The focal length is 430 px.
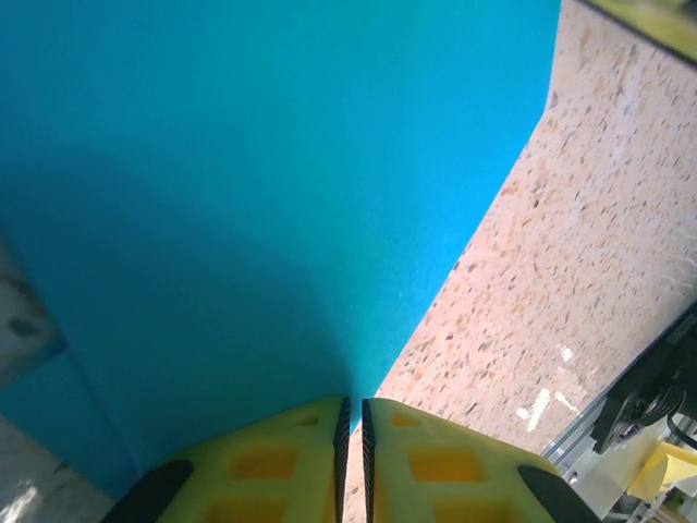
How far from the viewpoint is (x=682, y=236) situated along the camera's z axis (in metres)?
0.221

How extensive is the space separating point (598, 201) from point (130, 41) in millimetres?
136

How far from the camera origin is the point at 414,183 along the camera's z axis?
78 millimetres

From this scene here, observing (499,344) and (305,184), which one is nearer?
(305,184)

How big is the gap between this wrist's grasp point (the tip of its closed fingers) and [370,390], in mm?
7

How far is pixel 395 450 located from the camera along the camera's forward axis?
0.066 metres

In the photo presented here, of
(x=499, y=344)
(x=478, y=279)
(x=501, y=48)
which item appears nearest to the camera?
(x=501, y=48)

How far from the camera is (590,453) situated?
312 mm

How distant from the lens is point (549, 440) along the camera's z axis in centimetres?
23.3

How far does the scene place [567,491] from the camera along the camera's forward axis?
0.056 meters

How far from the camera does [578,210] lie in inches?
4.97

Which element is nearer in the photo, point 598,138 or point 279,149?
point 279,149

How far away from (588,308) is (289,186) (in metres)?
0.159

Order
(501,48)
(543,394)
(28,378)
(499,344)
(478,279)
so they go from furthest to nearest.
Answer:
1. (543,394)
2. (499,344)
3. (478,279)
4. (501,48)
5. (28,378)

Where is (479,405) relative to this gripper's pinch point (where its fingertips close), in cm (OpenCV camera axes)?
(4.4, 1.5, 5.1)

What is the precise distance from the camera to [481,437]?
0.230 feet

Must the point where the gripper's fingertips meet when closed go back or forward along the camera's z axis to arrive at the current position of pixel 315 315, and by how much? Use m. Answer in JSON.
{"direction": "back", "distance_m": 0.018}

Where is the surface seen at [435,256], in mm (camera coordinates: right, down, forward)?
(19, -1, 91)

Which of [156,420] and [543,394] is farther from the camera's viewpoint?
[543,394]

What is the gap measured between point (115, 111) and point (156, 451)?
0.165ft

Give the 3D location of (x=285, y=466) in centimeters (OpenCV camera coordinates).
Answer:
(-1.0, 3.4, 7.0)

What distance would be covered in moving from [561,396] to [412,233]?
0.559 ft

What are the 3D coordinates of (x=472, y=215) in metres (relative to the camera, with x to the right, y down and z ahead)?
(0.027, -0.010, 0.093)

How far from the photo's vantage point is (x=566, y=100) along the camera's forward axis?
0.317 ft

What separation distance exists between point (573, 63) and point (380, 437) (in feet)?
0.287

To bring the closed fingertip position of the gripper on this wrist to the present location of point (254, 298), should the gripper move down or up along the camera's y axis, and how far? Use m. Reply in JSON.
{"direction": "up", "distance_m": 0.029}
